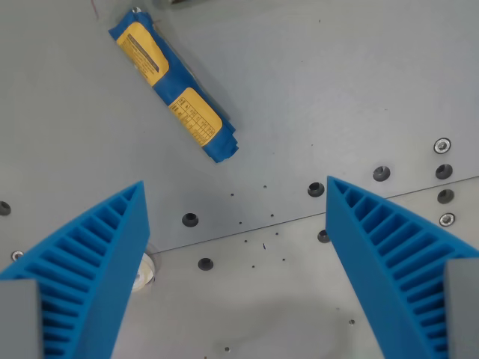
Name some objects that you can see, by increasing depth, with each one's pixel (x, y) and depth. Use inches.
- blue and yellow package: [136, 35]; 15.1 in
- white tape roll: [146, 271]; 20.0 in

